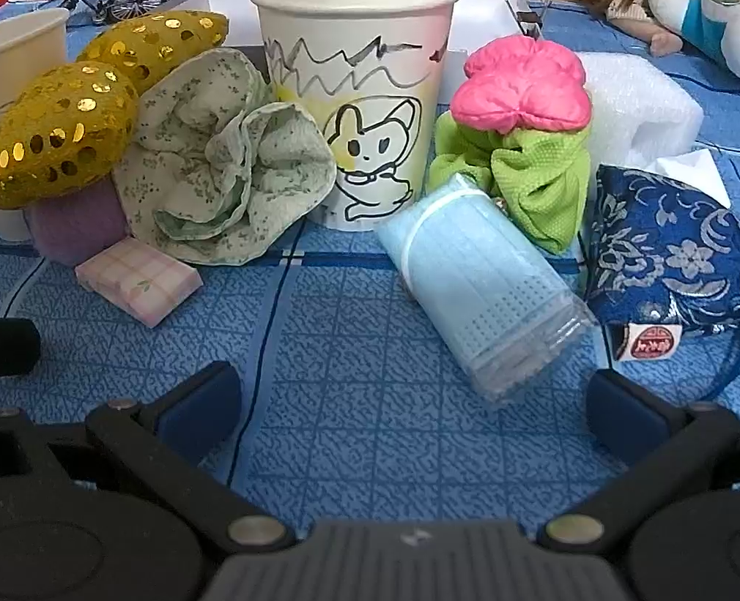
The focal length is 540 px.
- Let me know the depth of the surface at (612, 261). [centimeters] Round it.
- About 16 centimeters.
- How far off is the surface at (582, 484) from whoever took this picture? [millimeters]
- About 132 millimeters.
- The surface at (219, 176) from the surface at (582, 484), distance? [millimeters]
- About 159 millimeters.
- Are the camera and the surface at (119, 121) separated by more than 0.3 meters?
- No.
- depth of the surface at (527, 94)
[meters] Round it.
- About 0.16 meters.
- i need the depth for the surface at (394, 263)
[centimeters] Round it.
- About 19 centimeters.
